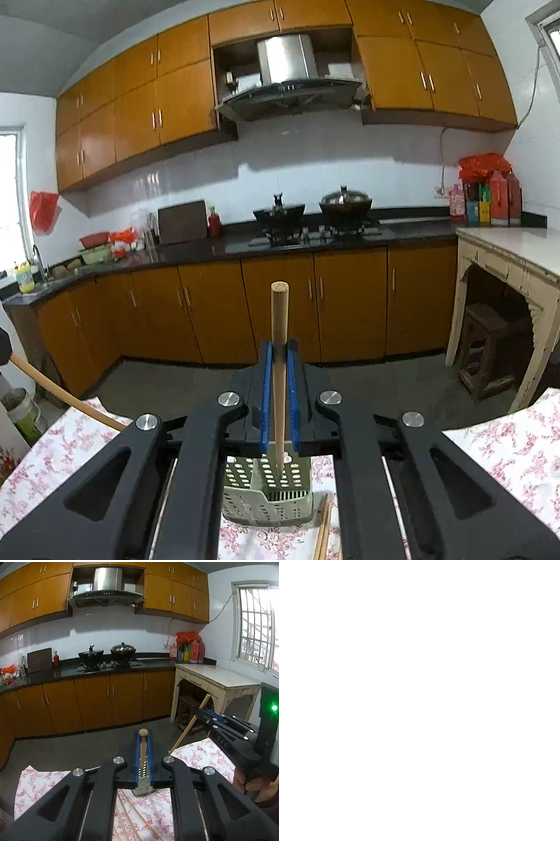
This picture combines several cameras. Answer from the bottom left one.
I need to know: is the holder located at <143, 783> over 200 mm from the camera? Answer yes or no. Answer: Yes.
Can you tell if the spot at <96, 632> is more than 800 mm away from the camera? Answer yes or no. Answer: Yes.
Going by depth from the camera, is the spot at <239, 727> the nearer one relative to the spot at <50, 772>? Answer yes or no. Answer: Yes.
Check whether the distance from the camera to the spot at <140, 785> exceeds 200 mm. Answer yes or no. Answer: Yes.
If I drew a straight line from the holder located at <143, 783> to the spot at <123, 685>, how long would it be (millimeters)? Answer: 1207 mm.
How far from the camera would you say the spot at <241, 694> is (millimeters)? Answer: 956 mm.
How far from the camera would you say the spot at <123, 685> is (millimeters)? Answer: 1435 mm.
